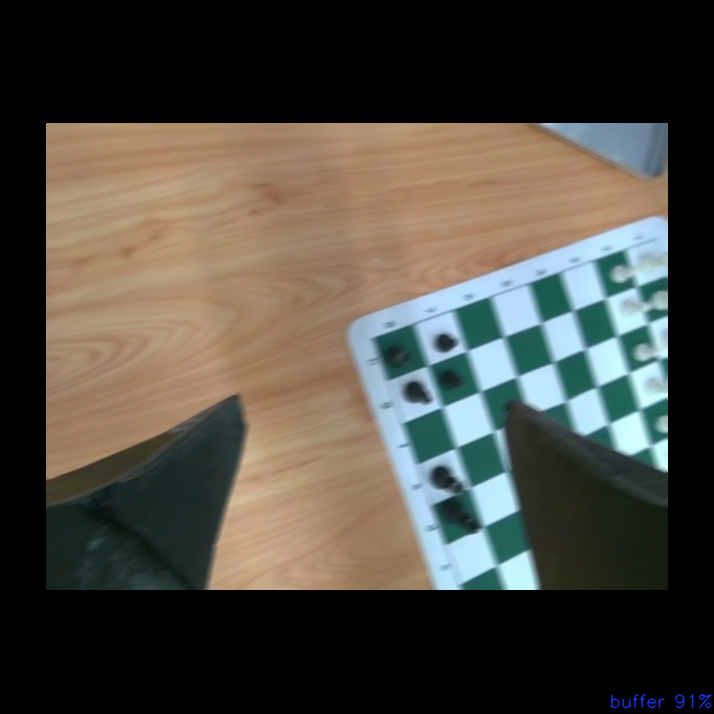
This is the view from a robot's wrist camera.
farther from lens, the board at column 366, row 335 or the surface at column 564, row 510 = The board at column 366, row 335
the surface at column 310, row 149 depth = 362 millimetres
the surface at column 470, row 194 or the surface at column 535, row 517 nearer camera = The surface at column 535, row 517
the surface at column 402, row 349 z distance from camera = 366 millimetres
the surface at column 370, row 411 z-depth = 369 millimetres
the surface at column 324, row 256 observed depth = 363 millimetres
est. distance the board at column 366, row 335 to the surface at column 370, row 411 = 61 millimetres
